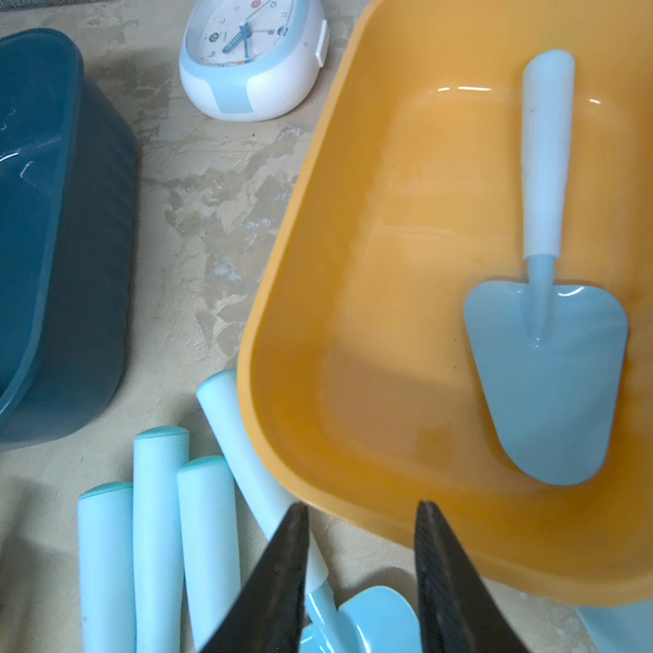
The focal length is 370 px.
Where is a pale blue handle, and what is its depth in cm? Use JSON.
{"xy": [549, 71], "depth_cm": 19.1}
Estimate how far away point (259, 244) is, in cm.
23.7
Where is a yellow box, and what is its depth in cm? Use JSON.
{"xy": [361, 390], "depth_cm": 19.4}
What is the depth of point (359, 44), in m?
0.186
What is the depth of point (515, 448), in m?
0.162
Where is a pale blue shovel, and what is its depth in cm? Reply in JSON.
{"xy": [546, 332], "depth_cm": 17.4}
